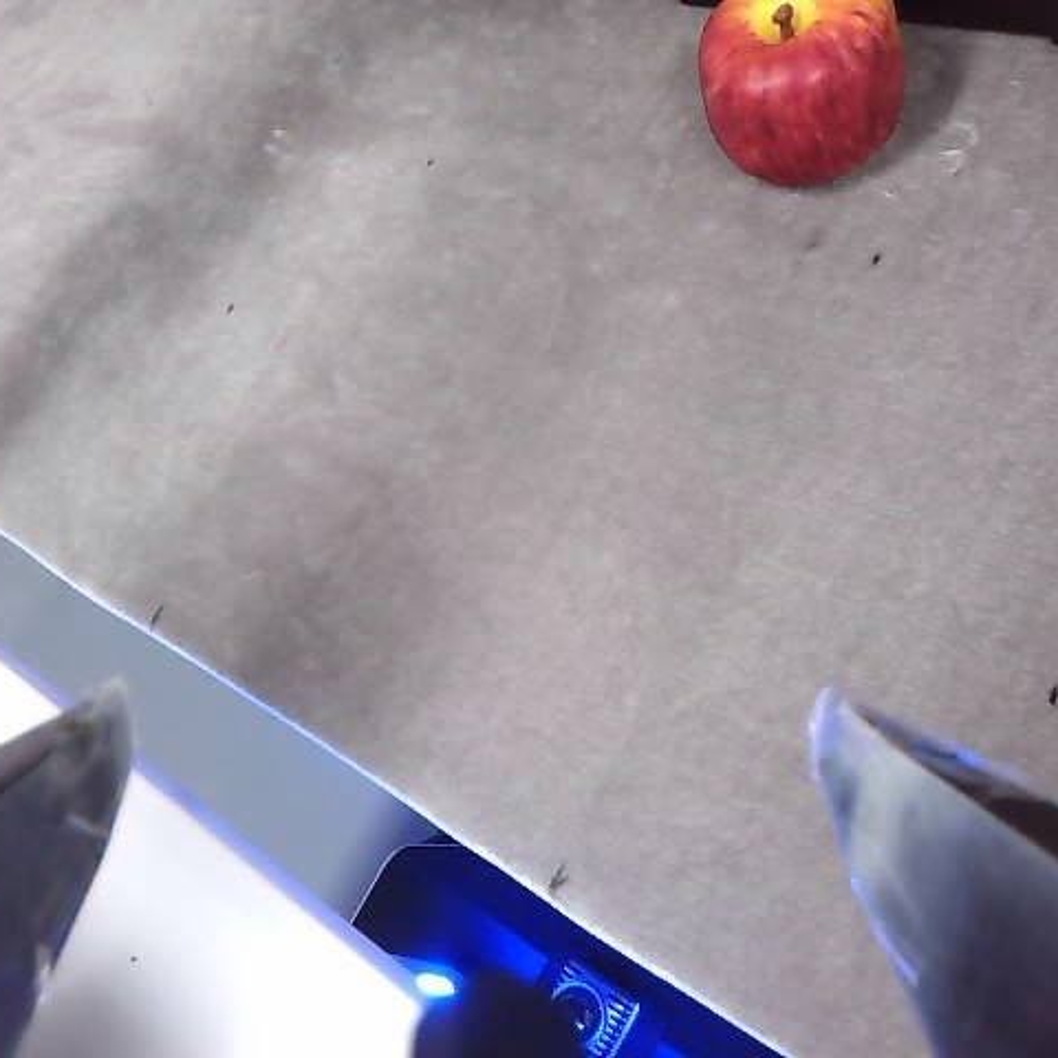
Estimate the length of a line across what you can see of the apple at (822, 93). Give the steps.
Physical span ≈ 6.8 cm
Edge pixels: (702, 93), (902, 93)
Apparent span = 902 - 702 = 200 px
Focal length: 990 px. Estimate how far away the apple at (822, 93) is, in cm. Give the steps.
Distance from the camera = focal length × physical span / apparent span = 990 × 6.8 / 200 = 33.7 cm
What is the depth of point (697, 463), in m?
0.363
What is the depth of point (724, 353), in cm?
37.4
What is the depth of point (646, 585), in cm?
35.4
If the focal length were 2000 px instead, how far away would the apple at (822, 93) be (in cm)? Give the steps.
Distance from the camera = focal length × physical span / apparent span = 2000 × 6.8 / 200 = 68.0 cm
